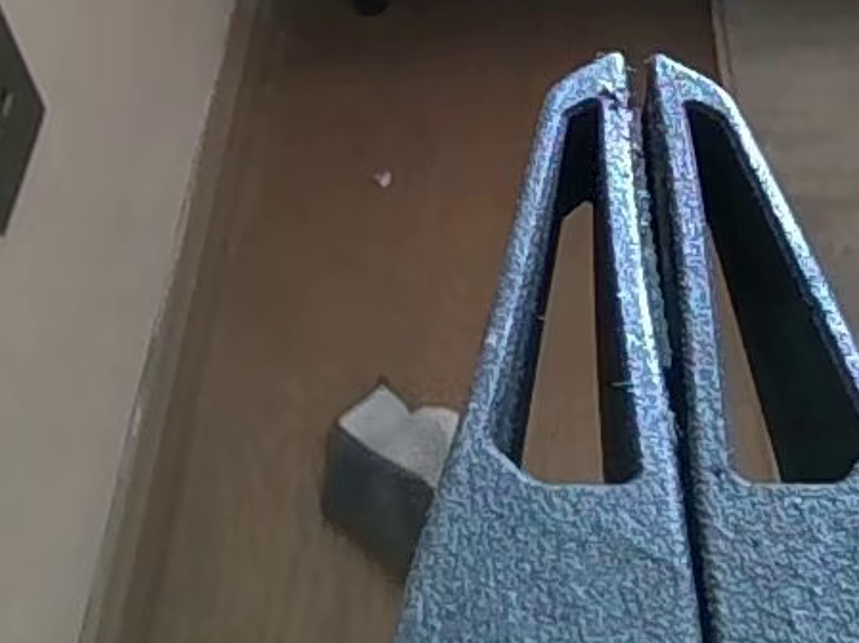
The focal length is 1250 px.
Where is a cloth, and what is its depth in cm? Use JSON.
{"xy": [385, 458], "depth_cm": 83.0}
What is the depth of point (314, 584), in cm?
80.0
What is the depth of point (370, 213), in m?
0.991
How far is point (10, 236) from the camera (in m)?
0.605
